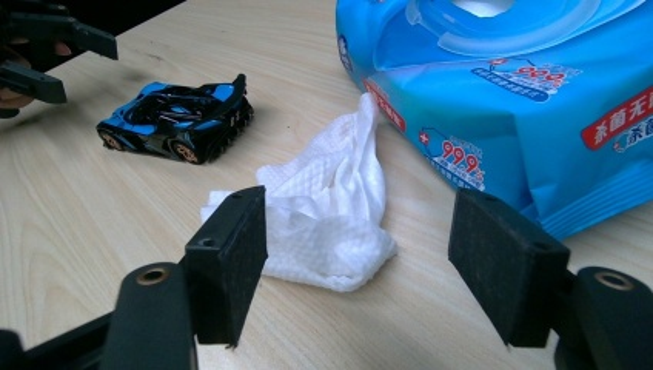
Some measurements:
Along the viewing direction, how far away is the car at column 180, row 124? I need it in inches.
The depth is 9.2 in.

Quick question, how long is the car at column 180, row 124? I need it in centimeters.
Approximately 12.7 cm.

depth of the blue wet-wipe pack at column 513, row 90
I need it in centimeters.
I'd say 12.5 cm.

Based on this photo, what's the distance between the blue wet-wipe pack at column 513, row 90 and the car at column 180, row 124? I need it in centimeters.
About 20.4 cm apart.

